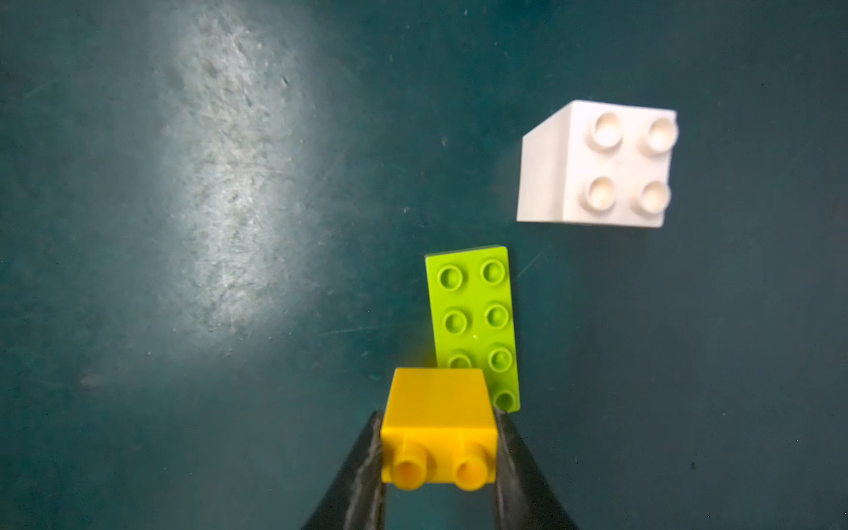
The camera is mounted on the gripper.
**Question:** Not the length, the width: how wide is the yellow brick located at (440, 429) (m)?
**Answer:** About 0.031 metres

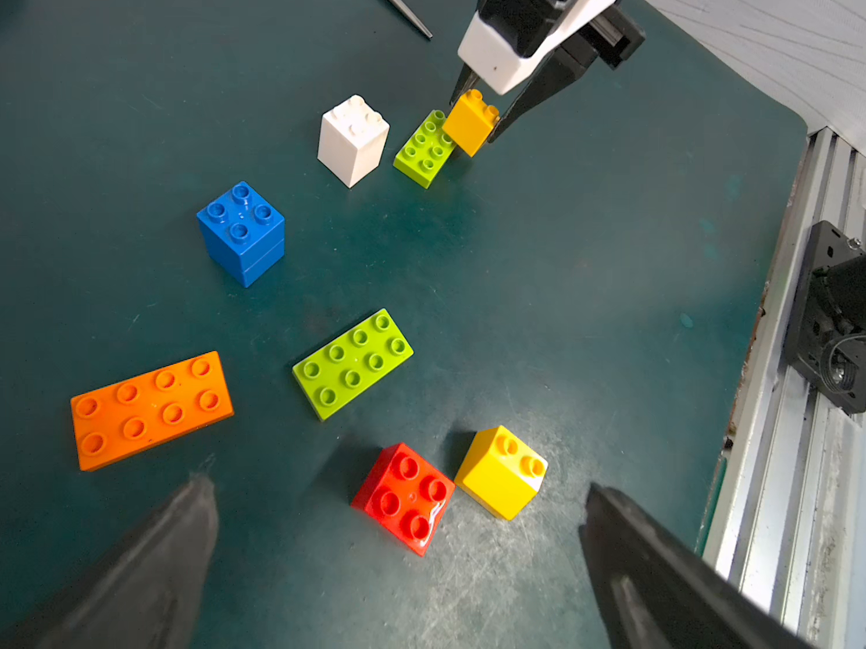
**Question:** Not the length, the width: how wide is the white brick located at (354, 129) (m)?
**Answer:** About 0.046 metres

